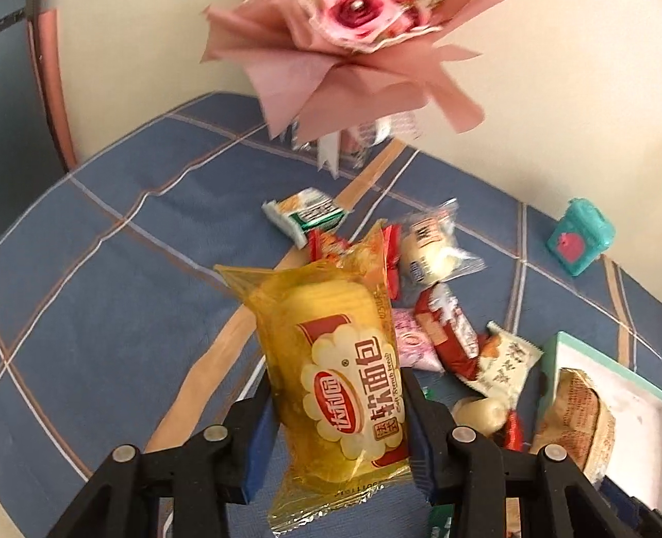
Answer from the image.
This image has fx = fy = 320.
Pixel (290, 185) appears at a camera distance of 381 mm.
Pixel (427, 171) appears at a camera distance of 454 mm.
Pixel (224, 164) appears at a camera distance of 396 mm.
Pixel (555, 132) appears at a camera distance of 363 mm.
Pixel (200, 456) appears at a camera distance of 64 mm.
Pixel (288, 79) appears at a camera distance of 269 mm.
